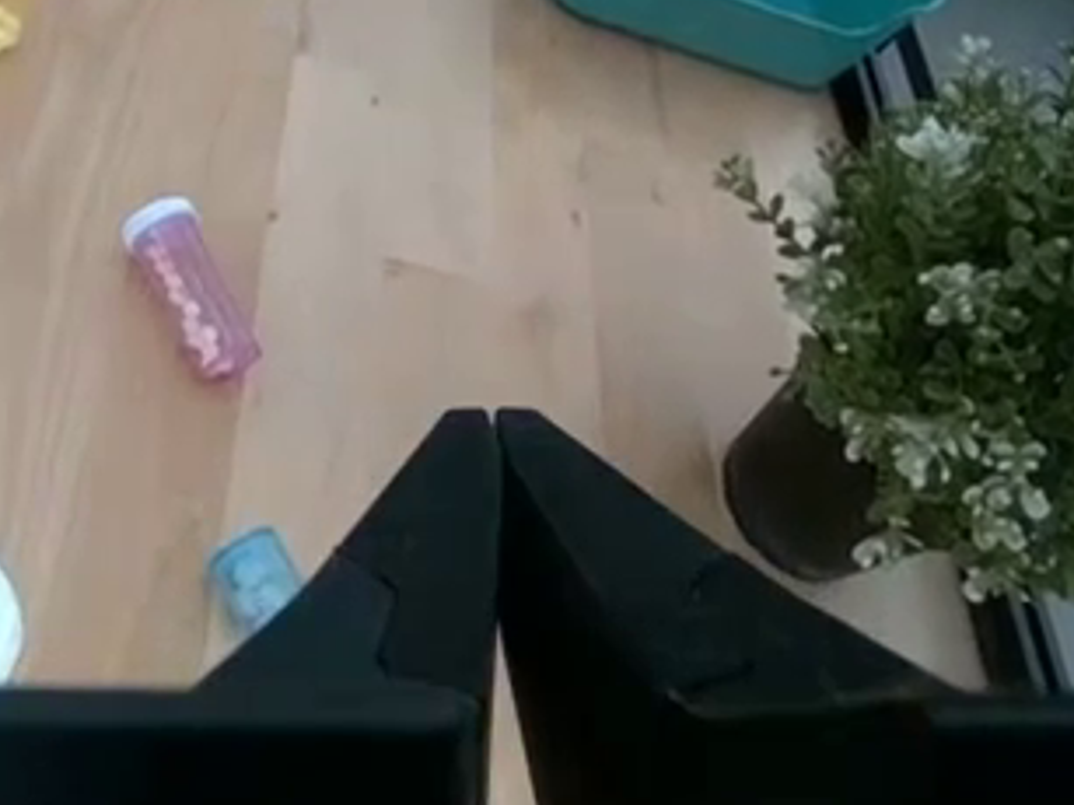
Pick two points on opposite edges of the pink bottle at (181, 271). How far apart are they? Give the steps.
Actual size ≈ 6.5 cm
Endpoints: (148, 204), (234, 376)
Size in the image = √((234 - 148)² + (376 - 204)²) = 192 px
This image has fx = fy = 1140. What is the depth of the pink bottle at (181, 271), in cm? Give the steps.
Depth = focal length · actual size / size in the image = 1140 · 6.5 / 192 = 38.6 cm
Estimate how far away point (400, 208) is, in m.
0.46
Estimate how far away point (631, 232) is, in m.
0.50
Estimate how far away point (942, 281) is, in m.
0.30
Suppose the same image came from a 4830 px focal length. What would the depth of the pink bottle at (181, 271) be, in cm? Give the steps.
Depth = focal length · actual size / size in the image = 4830 · 6.5 / 192 = 163.5 cm
